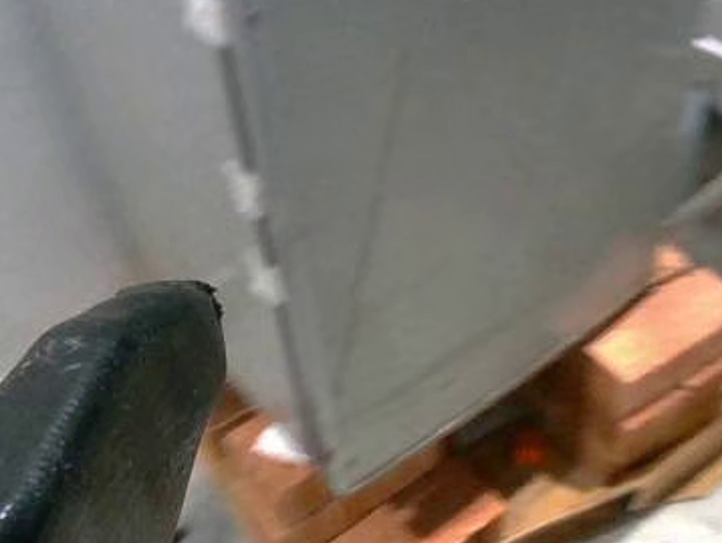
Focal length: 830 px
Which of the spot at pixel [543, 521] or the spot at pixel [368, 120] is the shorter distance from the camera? The spot at pixel [368, 120]
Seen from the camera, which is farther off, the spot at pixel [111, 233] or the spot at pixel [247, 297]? The spot at pixel [111, 233]
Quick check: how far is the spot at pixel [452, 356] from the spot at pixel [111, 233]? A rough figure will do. 19 inches
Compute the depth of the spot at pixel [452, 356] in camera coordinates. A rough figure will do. 28 inches
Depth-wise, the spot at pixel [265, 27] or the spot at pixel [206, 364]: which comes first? The spot at pixel [206, 364]
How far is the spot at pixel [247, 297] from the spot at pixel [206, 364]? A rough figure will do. 21 inches
